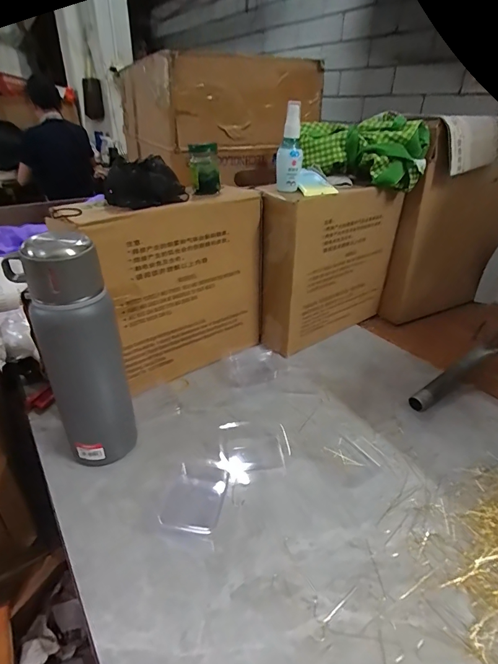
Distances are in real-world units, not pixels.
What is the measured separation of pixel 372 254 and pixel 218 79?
16.41 inches

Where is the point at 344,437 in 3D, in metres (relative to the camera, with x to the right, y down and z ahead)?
(0.130, 0.145, 0.520)

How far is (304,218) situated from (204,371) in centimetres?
29.4

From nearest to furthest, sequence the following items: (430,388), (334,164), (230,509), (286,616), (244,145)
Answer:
(286,616), (230,509), (430,388), (334,164), (244,145)

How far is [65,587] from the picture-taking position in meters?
0.631

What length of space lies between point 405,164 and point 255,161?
0.981 feet

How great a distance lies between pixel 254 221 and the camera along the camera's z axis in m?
0.593

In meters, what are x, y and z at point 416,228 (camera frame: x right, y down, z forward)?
(0.316, -0.196, 0.717)

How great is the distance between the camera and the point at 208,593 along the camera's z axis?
1.152ft

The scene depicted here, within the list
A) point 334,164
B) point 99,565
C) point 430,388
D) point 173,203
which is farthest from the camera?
point 334,164

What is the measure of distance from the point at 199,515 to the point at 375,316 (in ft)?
1.921

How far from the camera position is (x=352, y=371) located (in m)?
0.652

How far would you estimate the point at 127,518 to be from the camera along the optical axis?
1.364ft

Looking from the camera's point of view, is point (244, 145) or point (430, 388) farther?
point (244, 145)

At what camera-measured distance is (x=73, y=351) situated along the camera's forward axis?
411mm

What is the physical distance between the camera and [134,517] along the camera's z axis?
417 millimetres

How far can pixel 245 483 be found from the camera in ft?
1.501

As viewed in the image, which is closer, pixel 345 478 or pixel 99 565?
pixel 99 565

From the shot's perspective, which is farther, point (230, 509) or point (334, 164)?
point (334, 164)

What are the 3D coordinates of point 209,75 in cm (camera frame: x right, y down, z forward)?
(-6.9, -44.7, 66.3)

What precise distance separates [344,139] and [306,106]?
18.6 cm

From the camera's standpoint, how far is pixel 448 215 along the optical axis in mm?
748

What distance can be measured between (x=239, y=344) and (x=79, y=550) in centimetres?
39.2
